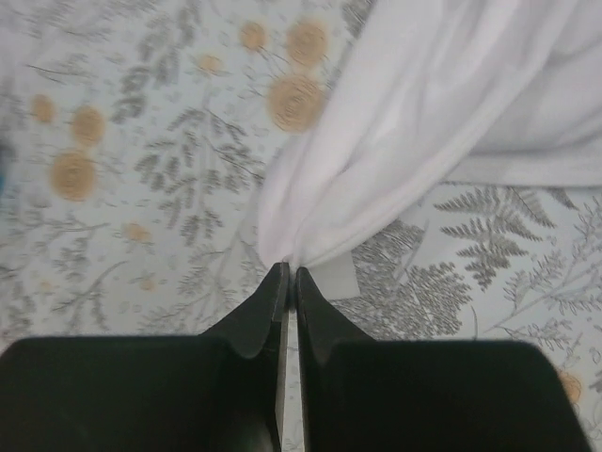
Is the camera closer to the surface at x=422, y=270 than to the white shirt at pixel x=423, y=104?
No
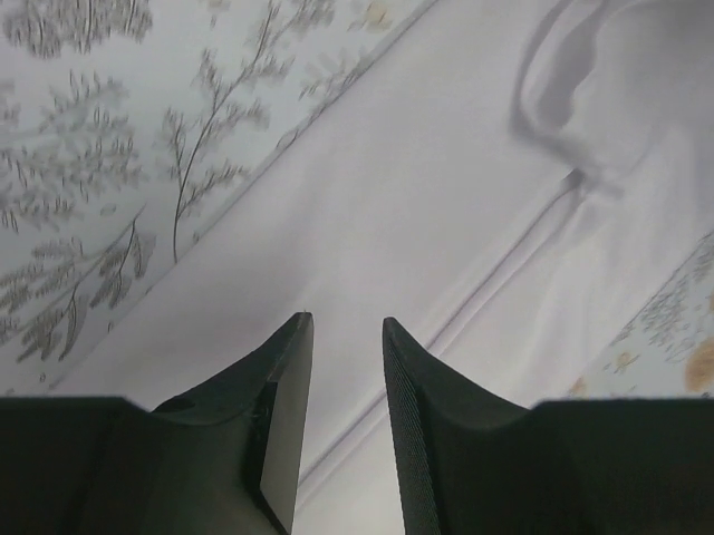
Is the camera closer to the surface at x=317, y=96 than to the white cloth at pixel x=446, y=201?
Yes
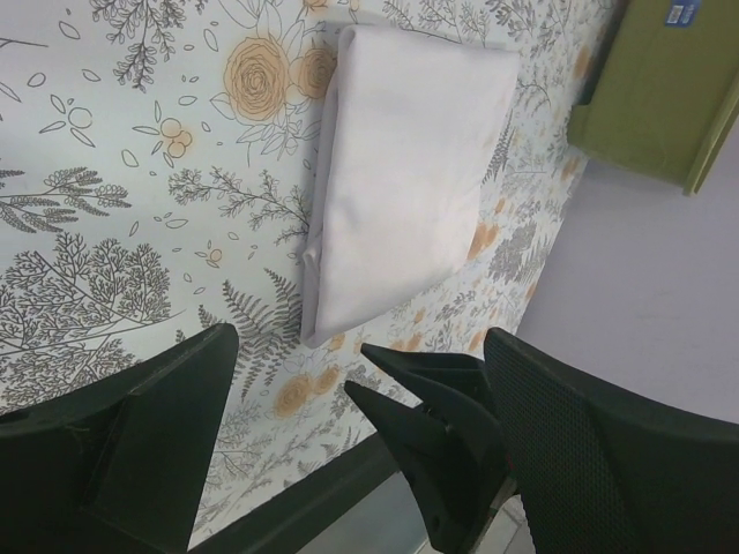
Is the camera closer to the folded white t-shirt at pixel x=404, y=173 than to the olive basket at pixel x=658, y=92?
Yes
